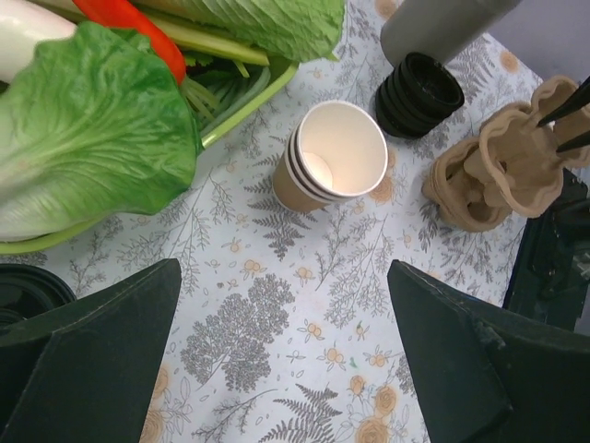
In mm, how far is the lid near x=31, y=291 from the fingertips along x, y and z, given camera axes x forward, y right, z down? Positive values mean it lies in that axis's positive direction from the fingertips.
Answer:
(85, -167, 25)
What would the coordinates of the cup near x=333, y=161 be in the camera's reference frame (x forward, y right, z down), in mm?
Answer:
(391, 49, -68)
